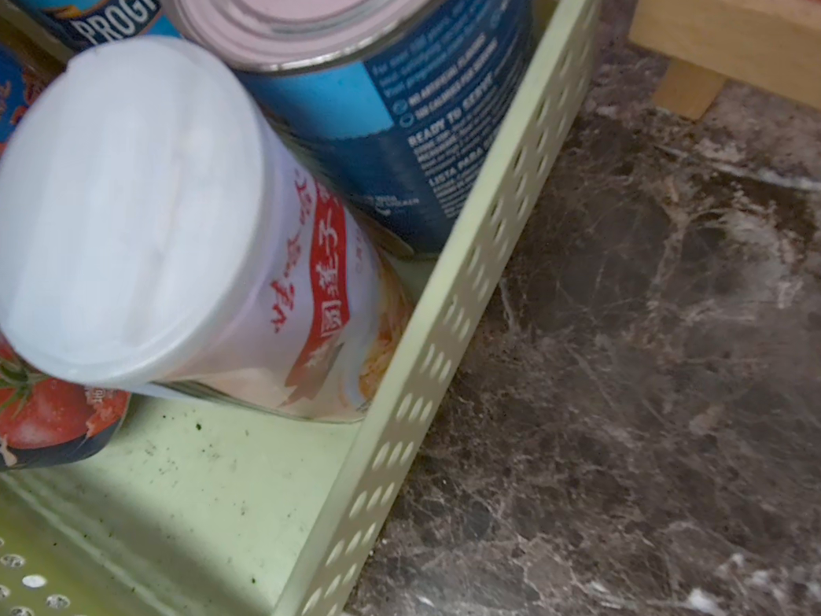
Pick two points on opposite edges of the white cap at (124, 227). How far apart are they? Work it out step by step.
Actual size ≈ 6.2 cm
Opposite edges: (108, 385), (144, 37)
Size in pixels = √((144 − 108)² + (385 − 37)²) = 350 px
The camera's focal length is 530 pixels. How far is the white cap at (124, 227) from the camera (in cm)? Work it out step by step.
Depth = focal length × actual size ÷ size in pixels = 530 × 6.2 ÷ 350 = 9.4 cm
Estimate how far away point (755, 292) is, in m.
0.180
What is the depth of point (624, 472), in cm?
18.5
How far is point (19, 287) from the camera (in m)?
0.103
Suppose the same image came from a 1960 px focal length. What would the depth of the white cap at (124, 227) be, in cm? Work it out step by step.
Depth = focal length × actual size ÷ size in pixels = 1960 × 6.2 ÷ 350 = 34.7 cm
